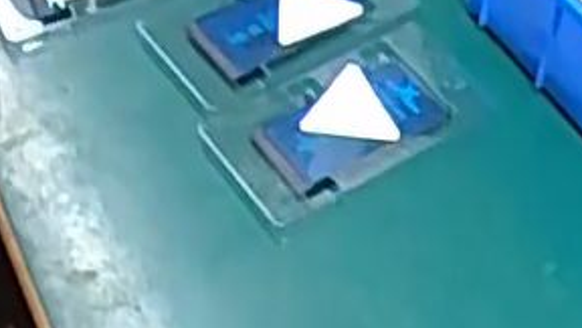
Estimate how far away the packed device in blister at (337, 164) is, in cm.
58.3
